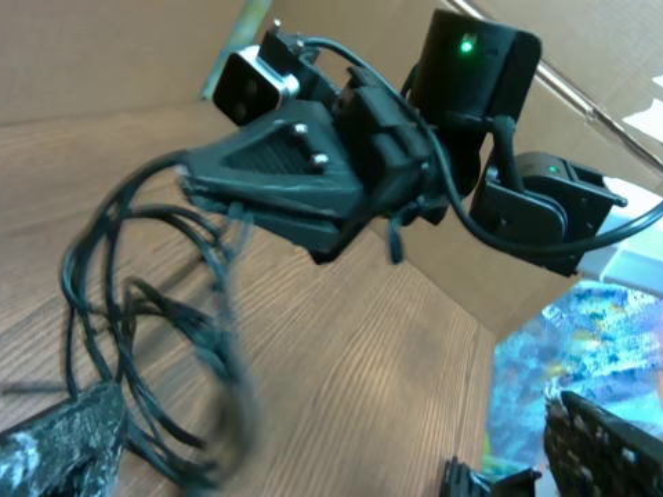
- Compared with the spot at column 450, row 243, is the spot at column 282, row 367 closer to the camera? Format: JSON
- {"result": true}
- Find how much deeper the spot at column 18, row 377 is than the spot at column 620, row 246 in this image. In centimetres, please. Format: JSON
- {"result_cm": 13.2}
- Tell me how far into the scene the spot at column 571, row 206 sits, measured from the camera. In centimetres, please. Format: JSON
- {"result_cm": 25.7}
